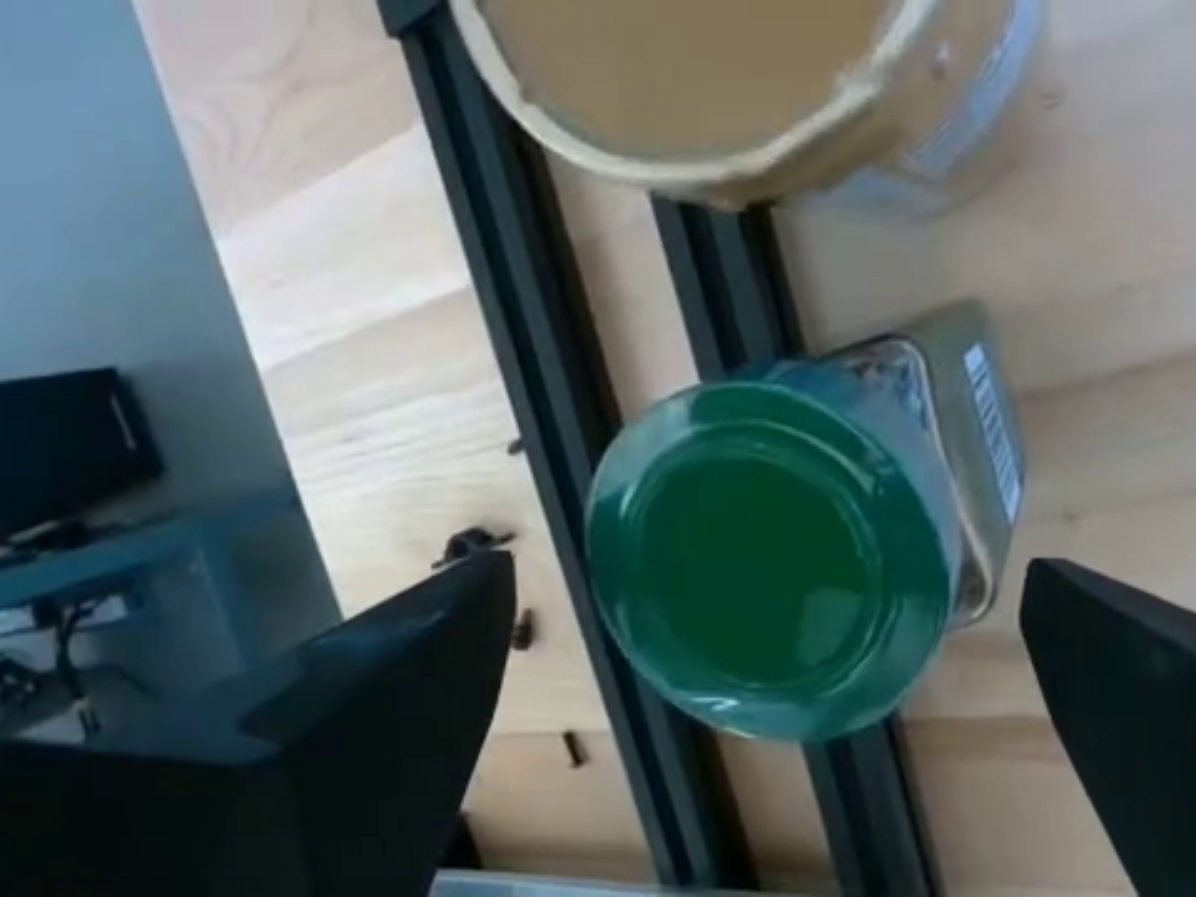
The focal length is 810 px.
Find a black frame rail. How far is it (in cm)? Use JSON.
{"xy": [539, 374], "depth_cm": 21.9}
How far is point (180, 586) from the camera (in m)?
1.33
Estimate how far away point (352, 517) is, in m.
0.29
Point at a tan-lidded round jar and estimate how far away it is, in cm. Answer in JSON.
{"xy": [721, 90], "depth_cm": 8.3}
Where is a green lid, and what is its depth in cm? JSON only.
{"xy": [776, 554], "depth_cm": 9.7}
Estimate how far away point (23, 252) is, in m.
1.74
